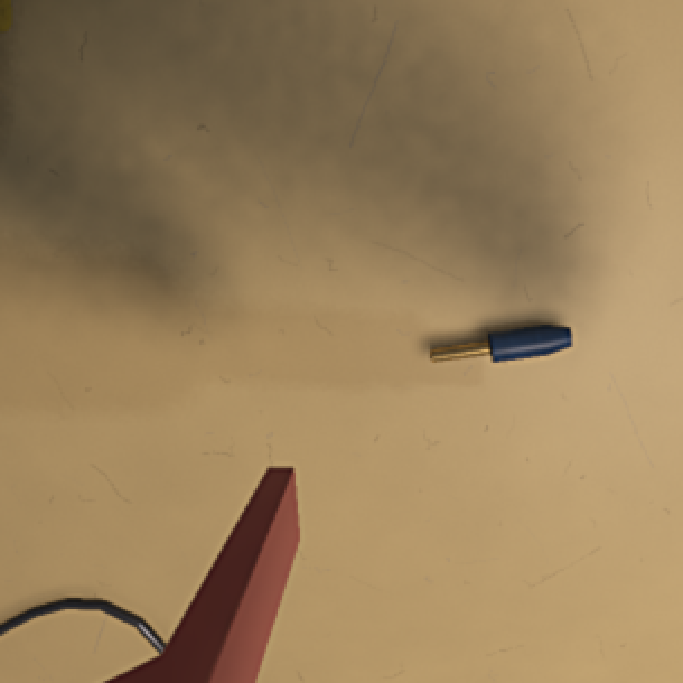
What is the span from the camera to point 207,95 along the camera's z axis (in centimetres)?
15.7

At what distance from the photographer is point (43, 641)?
0.230m

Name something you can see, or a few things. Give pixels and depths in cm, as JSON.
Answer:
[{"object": "plug", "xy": [511, 343], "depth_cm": 15.9}]

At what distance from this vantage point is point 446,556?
0.196 meters

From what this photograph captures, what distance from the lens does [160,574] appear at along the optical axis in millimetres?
212

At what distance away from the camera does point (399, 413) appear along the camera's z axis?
0.180m

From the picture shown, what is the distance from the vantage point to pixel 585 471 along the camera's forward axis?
0.179 meters

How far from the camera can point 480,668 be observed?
212 mm
